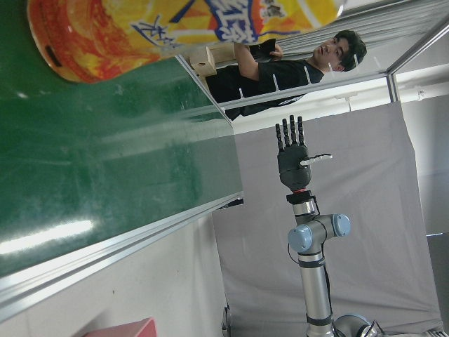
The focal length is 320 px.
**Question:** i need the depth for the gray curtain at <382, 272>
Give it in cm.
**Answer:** I'd estimate 140.9 cm.

